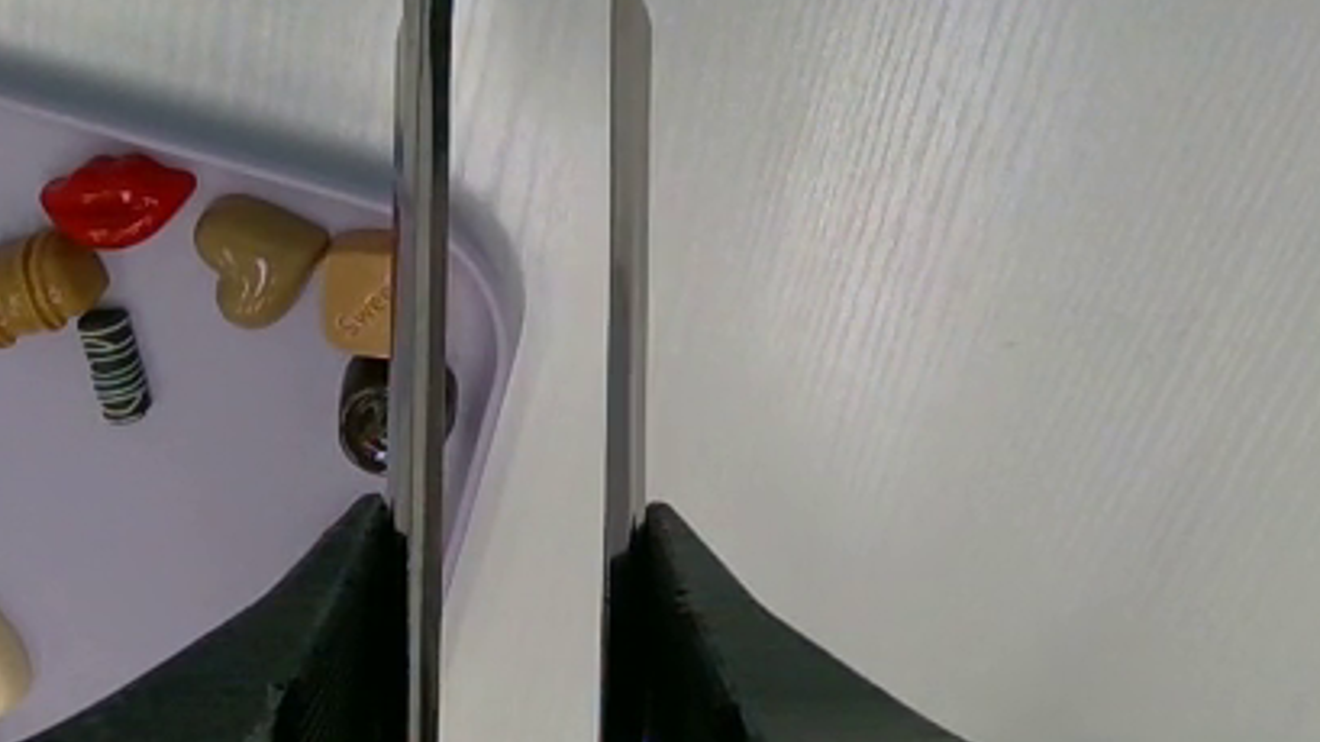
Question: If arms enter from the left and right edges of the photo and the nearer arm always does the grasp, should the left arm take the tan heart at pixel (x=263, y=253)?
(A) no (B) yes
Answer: (B)

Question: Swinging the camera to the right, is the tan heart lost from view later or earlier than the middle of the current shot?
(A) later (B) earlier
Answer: (B)

